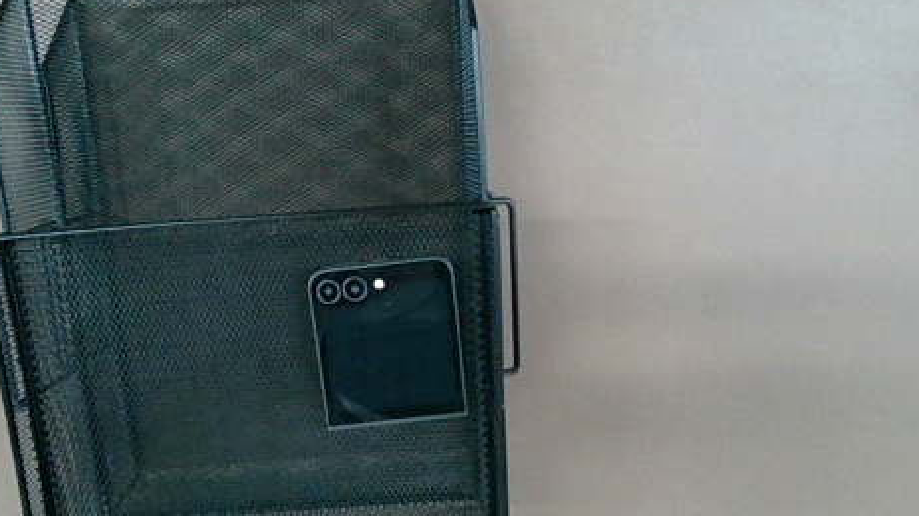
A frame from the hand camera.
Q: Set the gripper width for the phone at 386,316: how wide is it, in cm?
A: Roughly 7.0 centimetres.
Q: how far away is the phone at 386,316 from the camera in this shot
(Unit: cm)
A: Roughly 37.9 centimetres.
